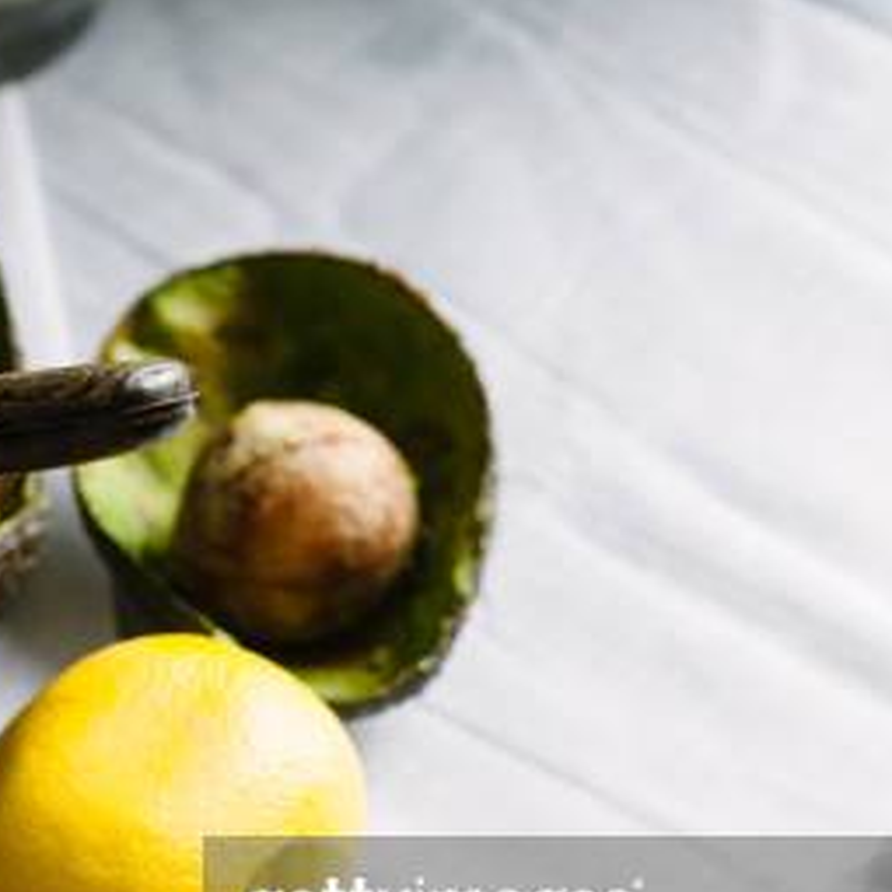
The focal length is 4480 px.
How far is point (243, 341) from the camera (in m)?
0.835
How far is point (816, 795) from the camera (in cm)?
79.9
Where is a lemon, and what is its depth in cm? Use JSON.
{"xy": [127, 844], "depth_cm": 69.3}
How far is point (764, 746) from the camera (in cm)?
81.0
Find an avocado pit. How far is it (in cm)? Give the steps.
Position in the image: (295, 522)
Edges: (201, 603), (393, 446)
Size in the image = √((393 − 201)² + (603 − 446)²) = 248 px
Physical size ≈ 4.3 cm
Distance = focal length × physical size / size in the image = 4480 × 4.3 / 248 = 77.7 cm
